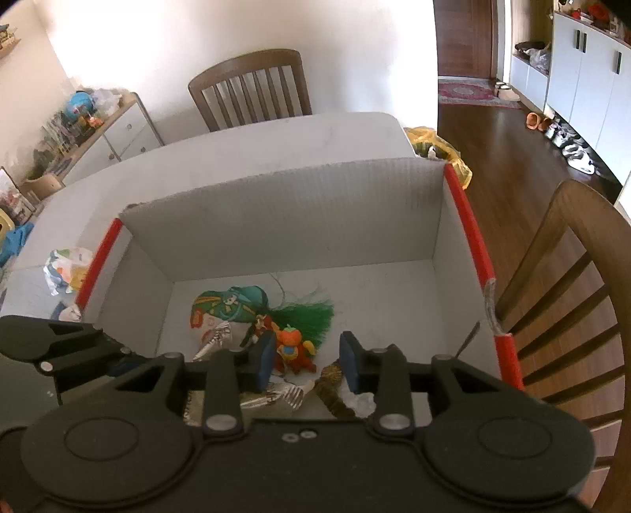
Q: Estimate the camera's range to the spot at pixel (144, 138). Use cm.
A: About 109.1 cm.
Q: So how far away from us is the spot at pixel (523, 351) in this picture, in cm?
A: About 41.1 cm.
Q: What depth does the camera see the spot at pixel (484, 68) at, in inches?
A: About 76.0 in.
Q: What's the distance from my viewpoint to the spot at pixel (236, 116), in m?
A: About 1.066 m.
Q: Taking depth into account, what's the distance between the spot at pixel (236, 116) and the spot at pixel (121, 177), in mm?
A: About 692 mm.
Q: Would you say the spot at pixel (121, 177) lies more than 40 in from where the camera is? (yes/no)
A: No.
